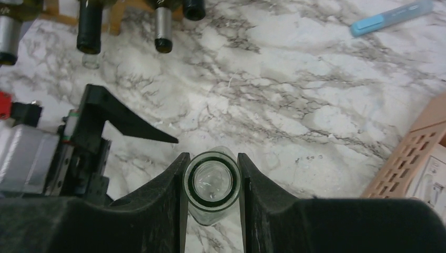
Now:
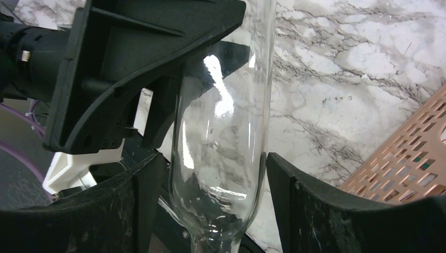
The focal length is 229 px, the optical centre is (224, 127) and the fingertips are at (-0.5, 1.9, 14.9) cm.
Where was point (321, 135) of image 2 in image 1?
[298, 195]
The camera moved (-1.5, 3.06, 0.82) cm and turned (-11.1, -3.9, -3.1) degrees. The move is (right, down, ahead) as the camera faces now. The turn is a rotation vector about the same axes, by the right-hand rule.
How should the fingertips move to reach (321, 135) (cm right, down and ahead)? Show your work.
In image 1: (298, 195)
Lens distortion: small
Corrected for the turn = (298, 195) rotated by (11.1, 3.9, 3.1) degrees = (310, 154)
Shift in y = 154 − 135 = 19 px
Pixels from centre = 154 − 127 = 27 px
Depth = (focal length × move down − pixels from centre × move ahead) / shift = (229 × 3.06 − 27 × 0.82) / 19 = (700.74 − 22.14) / 19 = 678.6 / 19 = 35.7 cm
Right of the camera ≈ 15.3 cm
Down from the camera ≈ 1.2 cm
From the fingertips = (right, down, depth) − fingertips = (15.3, 1.2, 35.7) − (-0.5, 1.9, 14.9) = (15.8, -0.7, 20.8) cm
Between the fingers? no
